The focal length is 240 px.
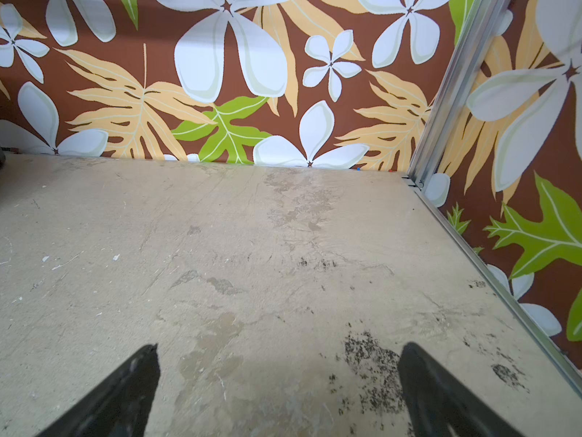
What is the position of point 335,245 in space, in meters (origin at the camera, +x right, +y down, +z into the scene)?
(0.054, 0.032, 0.308)

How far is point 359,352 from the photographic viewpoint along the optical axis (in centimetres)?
21.1

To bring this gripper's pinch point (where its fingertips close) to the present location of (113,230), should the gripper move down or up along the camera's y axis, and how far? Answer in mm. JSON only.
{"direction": "up", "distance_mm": 37}

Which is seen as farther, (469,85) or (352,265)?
(469,85)

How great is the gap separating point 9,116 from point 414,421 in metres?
0.689

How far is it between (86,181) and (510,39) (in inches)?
25.54

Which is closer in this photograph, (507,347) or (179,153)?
(507,347)

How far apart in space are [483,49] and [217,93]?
16.82 inches

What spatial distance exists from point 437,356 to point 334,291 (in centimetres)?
9.8

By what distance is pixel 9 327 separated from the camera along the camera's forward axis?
0.626 feet

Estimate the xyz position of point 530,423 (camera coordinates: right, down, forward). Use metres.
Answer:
(0.171, 0.137, 0.186)

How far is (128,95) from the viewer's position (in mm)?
413

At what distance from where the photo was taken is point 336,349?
0.691ft

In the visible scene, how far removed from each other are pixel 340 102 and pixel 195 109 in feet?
0.864

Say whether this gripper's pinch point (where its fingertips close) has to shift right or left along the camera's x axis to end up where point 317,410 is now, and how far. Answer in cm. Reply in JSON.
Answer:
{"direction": "right", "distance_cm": 2.3}

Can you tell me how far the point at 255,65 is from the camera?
15.90 inches

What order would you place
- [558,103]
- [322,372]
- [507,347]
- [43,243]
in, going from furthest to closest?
[558,103] → [43,243] → [507,347] → [322,372]

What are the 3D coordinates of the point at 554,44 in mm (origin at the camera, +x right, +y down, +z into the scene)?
(305, -188, 302)

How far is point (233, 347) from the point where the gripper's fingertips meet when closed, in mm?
125

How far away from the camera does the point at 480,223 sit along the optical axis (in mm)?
396

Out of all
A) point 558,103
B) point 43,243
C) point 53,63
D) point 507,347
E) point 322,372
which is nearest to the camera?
point 322,372

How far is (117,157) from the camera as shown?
0.472 metres

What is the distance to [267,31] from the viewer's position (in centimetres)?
38.0

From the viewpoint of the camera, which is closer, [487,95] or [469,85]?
[487,95]

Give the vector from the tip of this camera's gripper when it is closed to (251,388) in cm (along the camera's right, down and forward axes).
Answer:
(-2.5, 6.7, 8.6)

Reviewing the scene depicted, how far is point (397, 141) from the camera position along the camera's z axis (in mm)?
498

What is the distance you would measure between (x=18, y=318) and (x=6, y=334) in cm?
1.3
